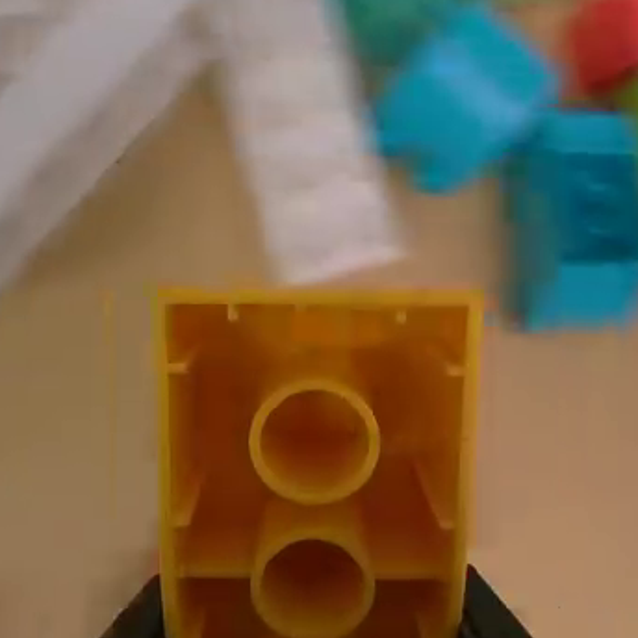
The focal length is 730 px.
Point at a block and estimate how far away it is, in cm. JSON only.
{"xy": [318, 410], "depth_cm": 8.3}
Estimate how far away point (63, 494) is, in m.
0.174
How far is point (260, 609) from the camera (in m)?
0.078
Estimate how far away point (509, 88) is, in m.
0.170
